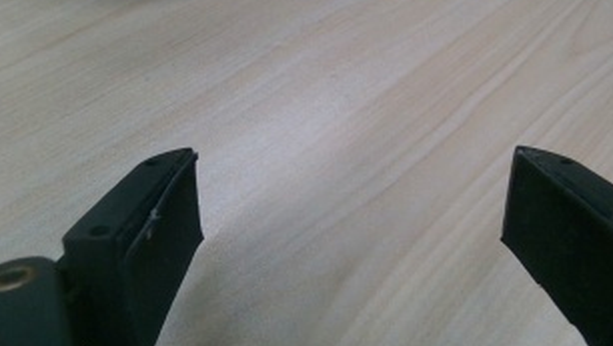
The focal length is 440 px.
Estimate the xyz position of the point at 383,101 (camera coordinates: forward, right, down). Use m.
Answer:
(0.157, 0.028, -0.026)

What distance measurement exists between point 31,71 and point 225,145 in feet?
0.225

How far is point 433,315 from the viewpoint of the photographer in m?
0.130

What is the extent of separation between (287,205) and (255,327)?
3.6 centimetres

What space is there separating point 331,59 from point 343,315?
0.090 meters

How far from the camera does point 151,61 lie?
0.488 feet

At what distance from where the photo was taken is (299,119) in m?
0.149

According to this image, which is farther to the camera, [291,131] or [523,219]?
[291,131]

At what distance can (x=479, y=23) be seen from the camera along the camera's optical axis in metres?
0.181

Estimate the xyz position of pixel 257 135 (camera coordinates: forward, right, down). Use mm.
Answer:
(144, -16, -13)

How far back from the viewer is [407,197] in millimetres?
144

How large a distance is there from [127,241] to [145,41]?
0.107 m

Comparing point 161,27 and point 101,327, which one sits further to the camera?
point 161,27

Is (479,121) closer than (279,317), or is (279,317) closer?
(279,317)

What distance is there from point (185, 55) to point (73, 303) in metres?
0.107

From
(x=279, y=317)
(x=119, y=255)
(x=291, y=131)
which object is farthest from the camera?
(x=291, y=131)

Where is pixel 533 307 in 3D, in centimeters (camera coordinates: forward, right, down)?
(13.6, 7.0, 4.1)

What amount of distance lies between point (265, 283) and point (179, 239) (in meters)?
0.046

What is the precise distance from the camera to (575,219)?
74mm

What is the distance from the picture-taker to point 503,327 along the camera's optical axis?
132 mm

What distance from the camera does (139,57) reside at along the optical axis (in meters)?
0.148

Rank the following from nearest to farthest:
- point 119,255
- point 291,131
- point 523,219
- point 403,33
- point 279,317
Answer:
point 119,255 < point 523,219 < point 279,317 < point 291,131 < point 403,33

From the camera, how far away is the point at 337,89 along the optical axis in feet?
0.512
